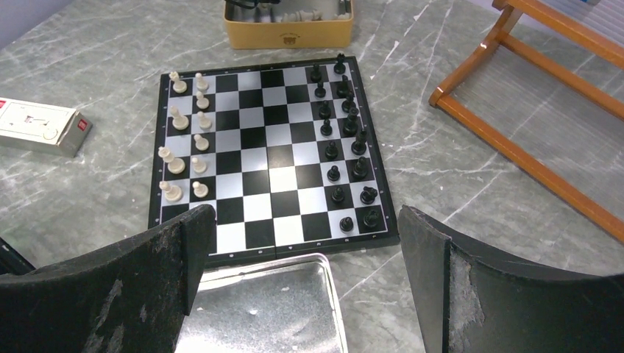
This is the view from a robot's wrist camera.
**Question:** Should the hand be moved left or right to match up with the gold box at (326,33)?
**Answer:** right

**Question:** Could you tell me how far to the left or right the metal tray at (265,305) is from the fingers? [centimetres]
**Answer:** 5.0cm to the left

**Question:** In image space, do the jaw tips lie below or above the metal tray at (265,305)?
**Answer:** above

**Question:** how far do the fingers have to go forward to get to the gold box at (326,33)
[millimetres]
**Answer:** 384mm

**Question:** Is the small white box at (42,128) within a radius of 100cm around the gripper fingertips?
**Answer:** yes

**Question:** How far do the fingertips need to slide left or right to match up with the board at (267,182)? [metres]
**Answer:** 0.055m to the left

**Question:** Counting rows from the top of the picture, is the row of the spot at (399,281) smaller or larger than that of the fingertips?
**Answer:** larger

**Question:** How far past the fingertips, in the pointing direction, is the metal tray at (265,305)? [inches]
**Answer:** 1.2in

